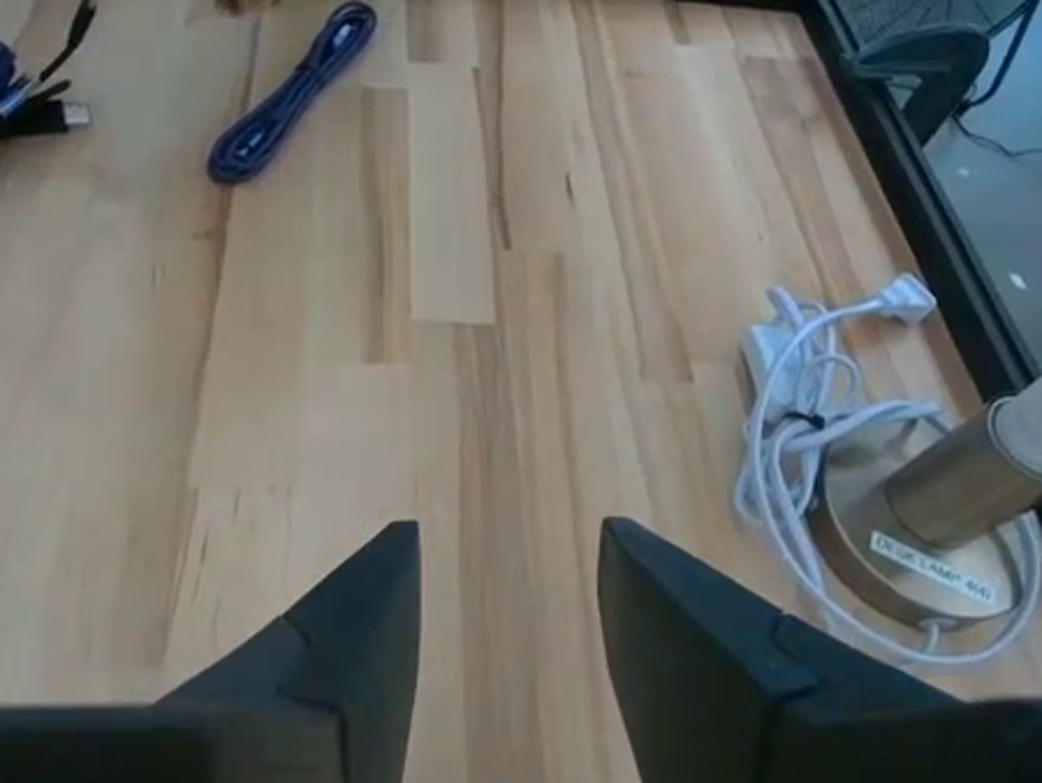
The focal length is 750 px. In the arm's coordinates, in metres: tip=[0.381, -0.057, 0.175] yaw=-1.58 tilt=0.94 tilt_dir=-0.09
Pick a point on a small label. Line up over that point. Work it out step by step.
Small label: at (892, 547)
Where the gripper would land: (414, 760)
Gap right in the picture ≈ 0.196 m
Gap up in the picture ≈ 0.083 m
Picture right, in the arm's axes = (cos(yaw), sin(yaw)) = (cos(-1.58), sin(-1.58)) = (-0.009, -1.000)
Picture up, in the arm's axes = (-sin(yaw), cos(yaw)) = (1.000, -0.009)
Move = gap right × picture right + gap up × picture up = 0.196 × (-0.009, -1.000) + 0.083 × (1.000, -0.009) = (0.081, -0.197) m
Target = tip + move = (0.381, -0.057) + (0.081, -0.197) = (0.462, -0.254) m
Length of the move = √(0.081² + (-0.197)²) = 0.213 m
Lined up before the move (within 0.02 m)? 0.213 ≥ 0.02, so no
